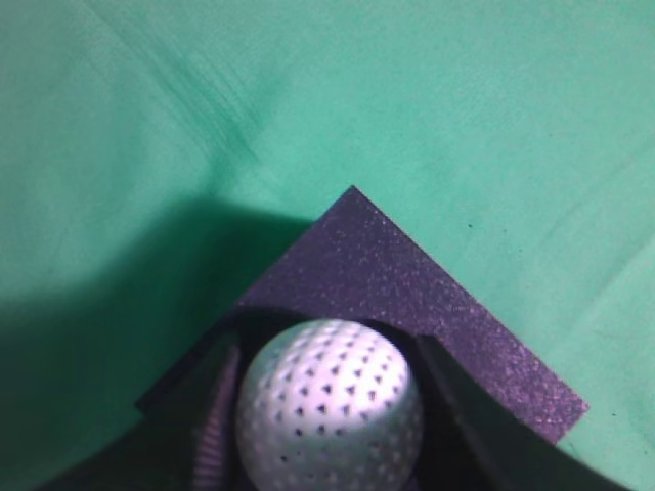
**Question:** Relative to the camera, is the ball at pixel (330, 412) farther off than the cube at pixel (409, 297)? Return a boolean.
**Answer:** False

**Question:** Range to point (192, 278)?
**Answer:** Around 8.8 inches

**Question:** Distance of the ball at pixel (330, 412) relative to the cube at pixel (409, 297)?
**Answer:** Around 1.8 inches

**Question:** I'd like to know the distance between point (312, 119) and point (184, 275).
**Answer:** Around 3.6 inches

